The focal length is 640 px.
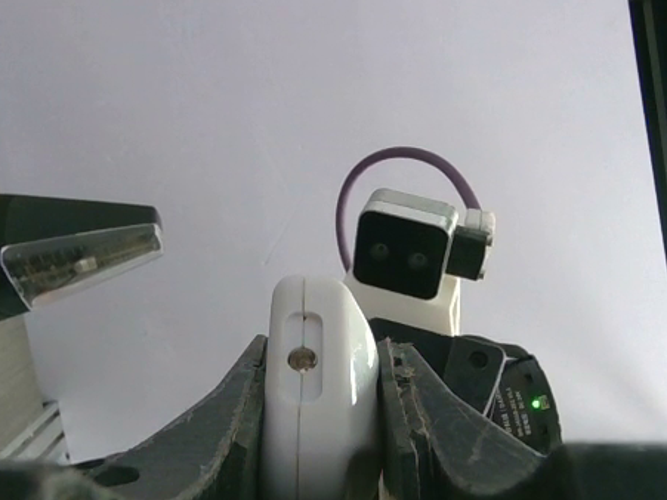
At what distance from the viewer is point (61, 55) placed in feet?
2.72

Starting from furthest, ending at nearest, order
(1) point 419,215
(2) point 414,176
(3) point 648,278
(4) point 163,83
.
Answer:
(3) point 648,278 → (2) point 414,176 → (4) point 163,83 → (1) point 419,215

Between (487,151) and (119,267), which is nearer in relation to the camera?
(119,267)

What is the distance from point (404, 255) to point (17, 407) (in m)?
0.59

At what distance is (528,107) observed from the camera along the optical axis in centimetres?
93.1

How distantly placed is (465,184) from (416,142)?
3.61 inches

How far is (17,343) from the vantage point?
74.6cm

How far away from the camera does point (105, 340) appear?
0.84 m

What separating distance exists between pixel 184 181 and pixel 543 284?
21.15 inches

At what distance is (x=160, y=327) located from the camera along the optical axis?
33.58 inches

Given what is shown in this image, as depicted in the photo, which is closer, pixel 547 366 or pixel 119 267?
pixel 119 267

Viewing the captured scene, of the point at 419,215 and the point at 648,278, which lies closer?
the point at 419,215

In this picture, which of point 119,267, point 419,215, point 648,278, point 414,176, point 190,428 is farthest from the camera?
point 648,278

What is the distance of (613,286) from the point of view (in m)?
0.96

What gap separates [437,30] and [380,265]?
701mm

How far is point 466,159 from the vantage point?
3.013 ft

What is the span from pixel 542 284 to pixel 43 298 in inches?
26.50

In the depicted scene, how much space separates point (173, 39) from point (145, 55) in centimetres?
4.3

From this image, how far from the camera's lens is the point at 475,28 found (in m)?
0.92

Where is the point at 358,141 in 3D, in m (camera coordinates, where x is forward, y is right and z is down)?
(0.892, 0.035, -0.150)

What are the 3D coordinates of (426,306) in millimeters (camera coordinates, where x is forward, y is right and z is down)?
(297, 44, 27)

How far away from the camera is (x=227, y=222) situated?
0.86 m

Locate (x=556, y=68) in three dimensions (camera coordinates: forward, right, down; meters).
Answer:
(0.936, 0.329, -0.266)
